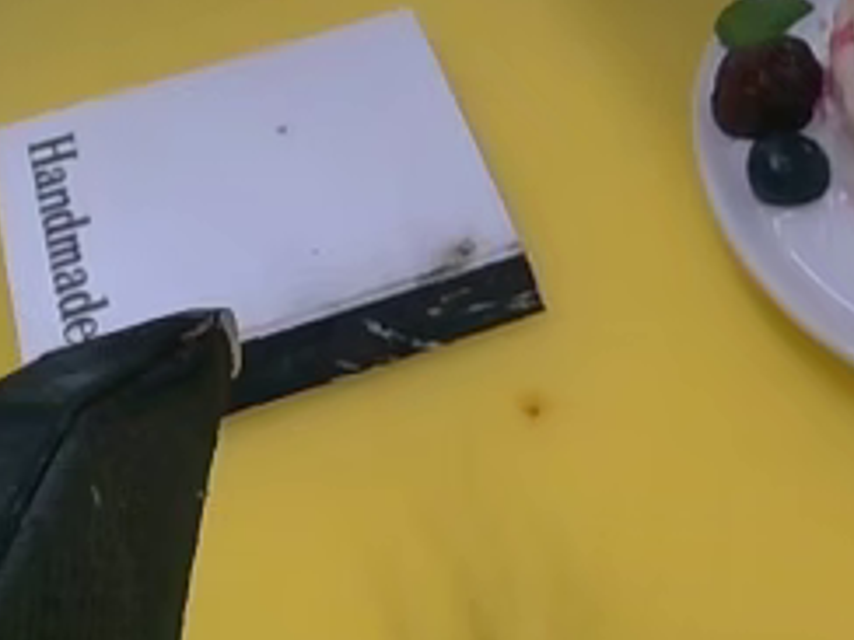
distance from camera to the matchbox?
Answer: approx. 24.5 cm
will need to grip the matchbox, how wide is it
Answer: approx. 8.5 cm
